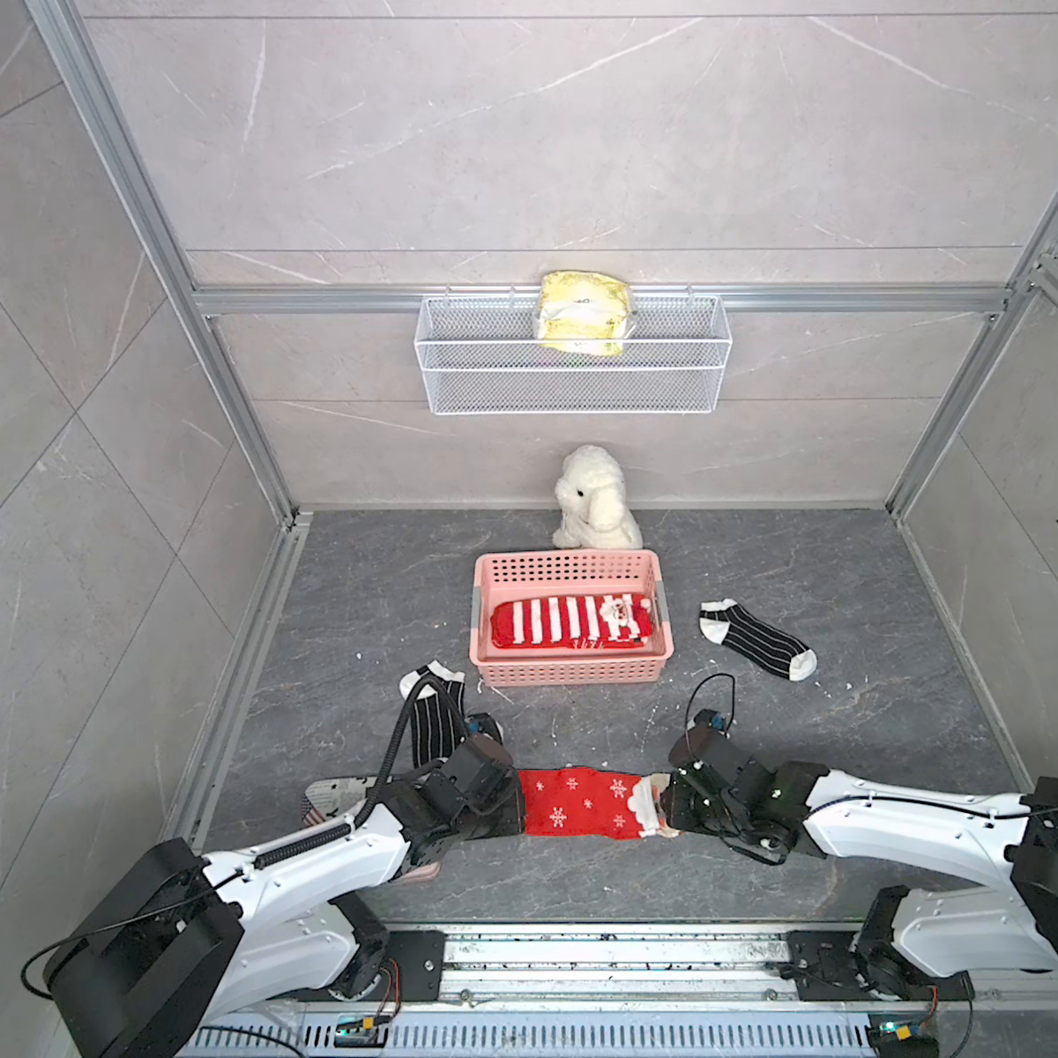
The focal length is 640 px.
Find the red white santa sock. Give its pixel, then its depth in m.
(570, 622), 1.022 m
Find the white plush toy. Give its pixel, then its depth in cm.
(589, 492), 99.5 cm
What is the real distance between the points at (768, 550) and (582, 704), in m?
0.464
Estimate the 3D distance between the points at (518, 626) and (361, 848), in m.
0.503
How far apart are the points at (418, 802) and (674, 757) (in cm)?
27.5
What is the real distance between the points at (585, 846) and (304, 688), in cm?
48.8
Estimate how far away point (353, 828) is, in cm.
55.5
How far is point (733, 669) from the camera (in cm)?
101.4
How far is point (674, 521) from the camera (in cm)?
121.9
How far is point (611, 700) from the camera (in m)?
0.975
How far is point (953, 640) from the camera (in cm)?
110.5
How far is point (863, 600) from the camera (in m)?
1.103
